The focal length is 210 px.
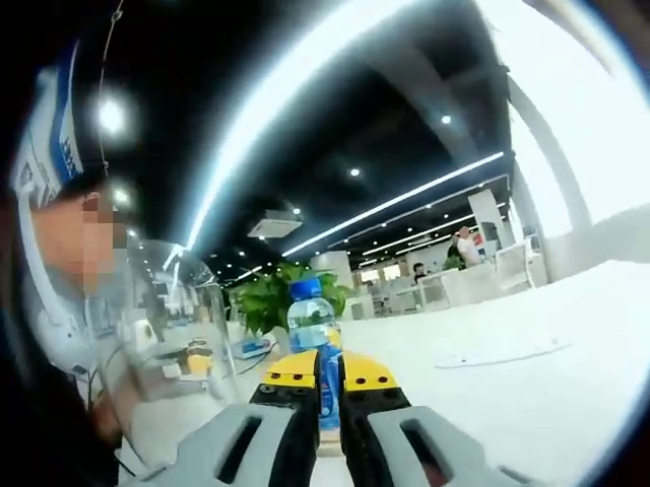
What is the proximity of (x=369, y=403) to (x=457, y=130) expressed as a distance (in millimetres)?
3555

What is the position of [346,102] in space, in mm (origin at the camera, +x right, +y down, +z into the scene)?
(149, -1662, 2018)

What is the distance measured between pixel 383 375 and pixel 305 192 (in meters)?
3.61

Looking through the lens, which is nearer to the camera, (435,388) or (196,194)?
(435,388)

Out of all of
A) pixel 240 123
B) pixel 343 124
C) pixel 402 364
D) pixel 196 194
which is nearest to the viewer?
pixel 402 364

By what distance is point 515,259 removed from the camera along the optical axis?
1472mm

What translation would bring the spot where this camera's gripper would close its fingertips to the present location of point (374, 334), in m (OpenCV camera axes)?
(0.157, 0.297, 0.706)

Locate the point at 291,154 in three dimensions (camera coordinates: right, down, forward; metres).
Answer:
(-0.561, -1.282, 2.662)

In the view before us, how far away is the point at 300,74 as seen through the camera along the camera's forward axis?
149.6 cm

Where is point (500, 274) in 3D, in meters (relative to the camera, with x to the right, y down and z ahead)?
(1.497, 0.223, 1.500)

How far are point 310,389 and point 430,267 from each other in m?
5.40

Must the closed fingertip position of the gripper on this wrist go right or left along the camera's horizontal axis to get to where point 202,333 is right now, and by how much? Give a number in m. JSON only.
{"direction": "left", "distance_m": 0.120}

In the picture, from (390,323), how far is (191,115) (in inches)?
102.48

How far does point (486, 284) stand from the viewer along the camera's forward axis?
1.17m

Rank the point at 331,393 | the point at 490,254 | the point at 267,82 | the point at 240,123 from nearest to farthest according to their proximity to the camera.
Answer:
the point at 331,393, the point at 267,82, the point at 240,123, the point at 490,254

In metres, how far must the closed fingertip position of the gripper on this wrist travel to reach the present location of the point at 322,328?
0.13

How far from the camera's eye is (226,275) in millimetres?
5556

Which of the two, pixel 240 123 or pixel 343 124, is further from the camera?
pixel 343 124

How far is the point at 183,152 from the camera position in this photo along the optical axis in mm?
1979

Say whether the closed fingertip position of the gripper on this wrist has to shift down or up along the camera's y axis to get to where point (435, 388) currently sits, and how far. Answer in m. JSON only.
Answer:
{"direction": "down", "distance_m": 0.178}

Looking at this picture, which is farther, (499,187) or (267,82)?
(499,187)

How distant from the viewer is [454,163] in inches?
126.44

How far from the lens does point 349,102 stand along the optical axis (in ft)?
6.64

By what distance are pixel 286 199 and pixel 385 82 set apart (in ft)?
8.08

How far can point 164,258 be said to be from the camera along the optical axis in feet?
0.44

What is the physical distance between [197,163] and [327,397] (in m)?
2.97

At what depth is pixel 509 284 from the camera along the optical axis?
145.4 centimetres
